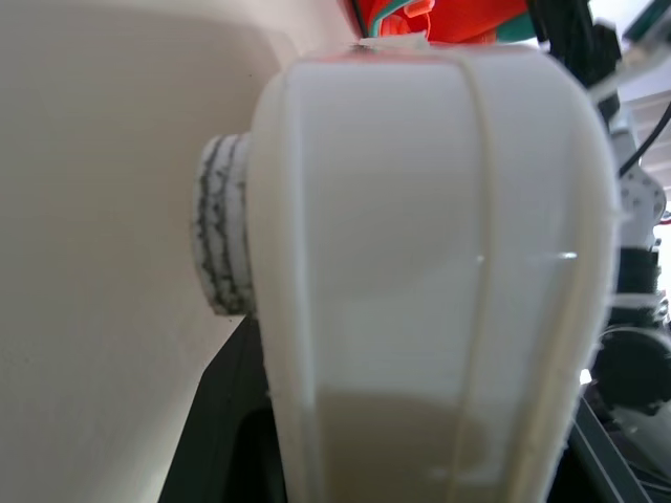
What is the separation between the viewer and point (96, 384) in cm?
7.9

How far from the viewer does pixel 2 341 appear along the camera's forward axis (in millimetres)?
70

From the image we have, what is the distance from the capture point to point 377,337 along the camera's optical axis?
5.5cm

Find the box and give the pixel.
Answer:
(420, 263)

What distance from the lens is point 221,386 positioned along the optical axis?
66mm

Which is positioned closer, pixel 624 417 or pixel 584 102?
pixel 584 102

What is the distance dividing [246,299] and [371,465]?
30 millimetres

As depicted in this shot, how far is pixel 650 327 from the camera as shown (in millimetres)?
284

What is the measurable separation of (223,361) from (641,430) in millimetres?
352

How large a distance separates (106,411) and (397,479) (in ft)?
0.187

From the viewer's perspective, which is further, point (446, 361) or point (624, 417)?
point (624, 417)

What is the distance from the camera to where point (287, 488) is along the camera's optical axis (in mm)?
62

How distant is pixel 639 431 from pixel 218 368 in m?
0.353

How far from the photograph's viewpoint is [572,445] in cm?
6.3

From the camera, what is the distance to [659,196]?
0.266m

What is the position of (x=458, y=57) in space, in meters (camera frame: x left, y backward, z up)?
(-0.018, -0.058, 0.028)

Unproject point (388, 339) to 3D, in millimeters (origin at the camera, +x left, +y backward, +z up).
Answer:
(-7, -55, -11)
